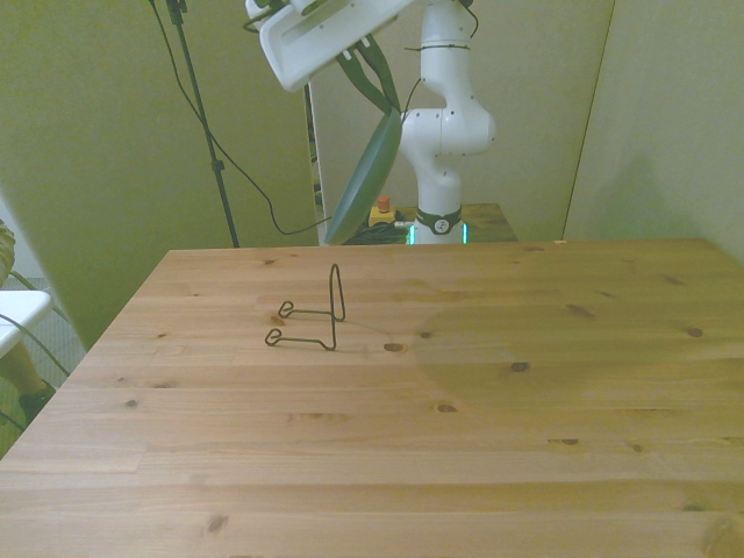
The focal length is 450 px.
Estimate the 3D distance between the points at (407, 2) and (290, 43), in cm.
15.4
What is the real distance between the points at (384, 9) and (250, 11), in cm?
15.5
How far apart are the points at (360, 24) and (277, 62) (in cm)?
10.9
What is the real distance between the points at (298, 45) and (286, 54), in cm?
1.7
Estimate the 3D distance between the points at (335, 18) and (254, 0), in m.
0.093
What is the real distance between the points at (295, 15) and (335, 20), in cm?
4.7
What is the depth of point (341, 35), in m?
0.537
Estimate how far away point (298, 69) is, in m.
0.542
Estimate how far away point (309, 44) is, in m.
0.537
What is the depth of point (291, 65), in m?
0.540
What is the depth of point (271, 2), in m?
0.521
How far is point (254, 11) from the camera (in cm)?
51.8
